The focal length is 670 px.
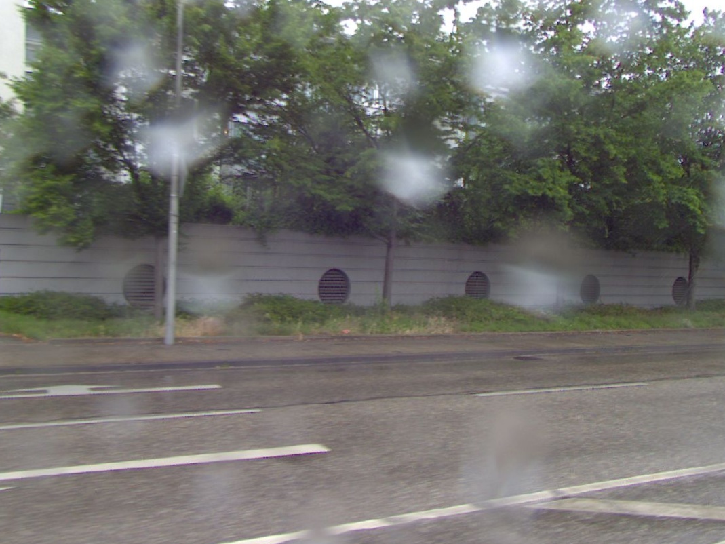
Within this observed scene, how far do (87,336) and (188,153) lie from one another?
3.86 metres

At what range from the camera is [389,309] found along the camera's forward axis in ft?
52.4

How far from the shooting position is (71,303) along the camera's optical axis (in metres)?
12.6

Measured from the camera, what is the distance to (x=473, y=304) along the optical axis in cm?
1694

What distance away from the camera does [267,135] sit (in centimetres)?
1412

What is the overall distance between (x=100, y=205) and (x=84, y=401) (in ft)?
14.3

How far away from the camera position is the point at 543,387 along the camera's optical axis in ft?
29.5

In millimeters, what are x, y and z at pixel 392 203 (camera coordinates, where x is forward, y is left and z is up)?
(16258, -701, 1585)

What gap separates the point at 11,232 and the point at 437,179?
36.8 feet

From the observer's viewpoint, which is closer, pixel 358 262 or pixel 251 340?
pixel 251 340

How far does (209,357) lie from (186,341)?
1512 mm

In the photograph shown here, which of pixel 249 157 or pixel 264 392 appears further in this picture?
pixel 264 392

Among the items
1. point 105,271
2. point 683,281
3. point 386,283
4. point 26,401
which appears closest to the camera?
point 26,401

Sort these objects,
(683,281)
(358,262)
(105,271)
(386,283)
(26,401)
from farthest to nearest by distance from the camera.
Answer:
1. (683,281)
2. (358,262)
3. (386,283)
4. (105,271)
5. (26,401)

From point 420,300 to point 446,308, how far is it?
93cm

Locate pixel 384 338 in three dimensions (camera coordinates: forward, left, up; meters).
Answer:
(13.34, -0.41, -1.27)

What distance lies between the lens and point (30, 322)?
37.5 ft

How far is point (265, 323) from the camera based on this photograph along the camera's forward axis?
13.2 m

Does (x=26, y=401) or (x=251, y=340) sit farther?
(x=26, y=401)

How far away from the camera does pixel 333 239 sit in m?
17.5

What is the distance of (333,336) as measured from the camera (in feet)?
44.1

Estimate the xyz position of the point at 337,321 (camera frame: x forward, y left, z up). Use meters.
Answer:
(14.24, 0.55, -1.02)

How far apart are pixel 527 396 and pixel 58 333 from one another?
302 inches
